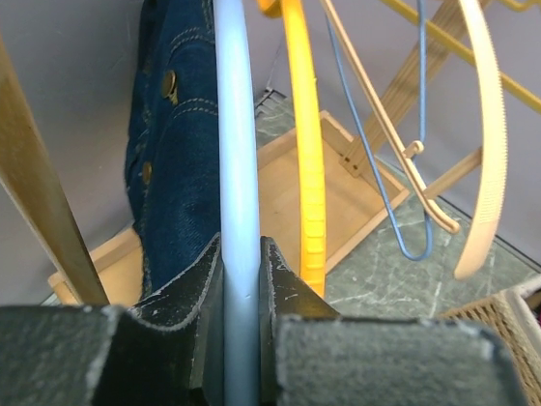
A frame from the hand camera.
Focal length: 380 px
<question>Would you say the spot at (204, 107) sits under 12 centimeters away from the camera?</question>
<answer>No.</answer>
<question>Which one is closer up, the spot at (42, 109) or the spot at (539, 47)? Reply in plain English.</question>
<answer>Of the spot at (42, 109) and the spot at (539, 47), the one in front from the camera's view is the spot at (42, 109).</answer>
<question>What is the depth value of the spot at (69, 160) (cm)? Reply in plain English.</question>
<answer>The distance between the lens and the spot at (69, 160) is 39.1 centimeters.</answer>
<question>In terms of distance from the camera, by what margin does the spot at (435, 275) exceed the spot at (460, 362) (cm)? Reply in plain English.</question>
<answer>How much farther the spot at (435, 275) is than the spot at (460, 362) from the camera: 67.1 centimeters.</answer>
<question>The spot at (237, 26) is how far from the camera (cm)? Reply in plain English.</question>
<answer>The estimated depth of the spot at (237, 26) from the camera is 13.3 centimeters.</answer>
